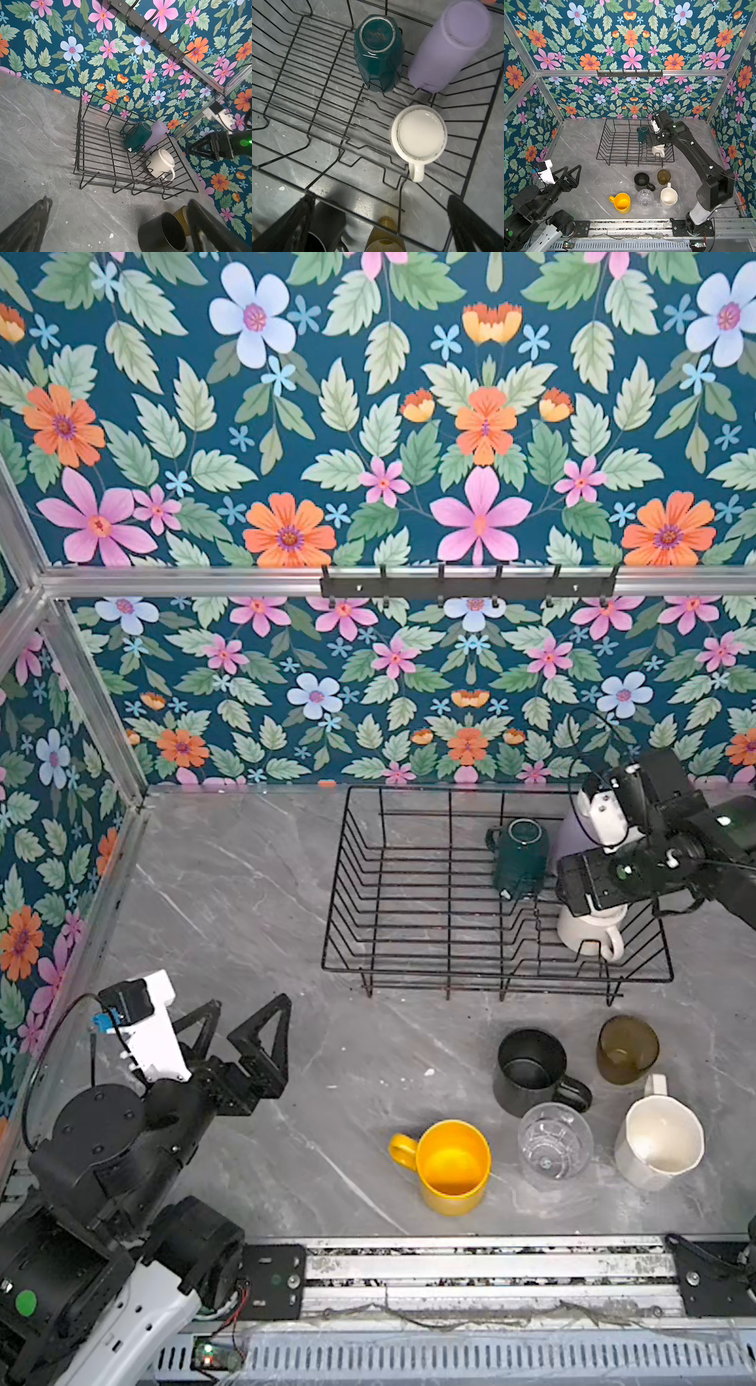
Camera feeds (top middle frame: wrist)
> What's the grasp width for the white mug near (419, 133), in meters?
0.079
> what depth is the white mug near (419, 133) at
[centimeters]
20.2
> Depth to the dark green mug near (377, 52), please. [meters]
0.181
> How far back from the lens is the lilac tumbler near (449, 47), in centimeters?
16.8
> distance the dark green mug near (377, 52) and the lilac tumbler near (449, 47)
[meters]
0.086
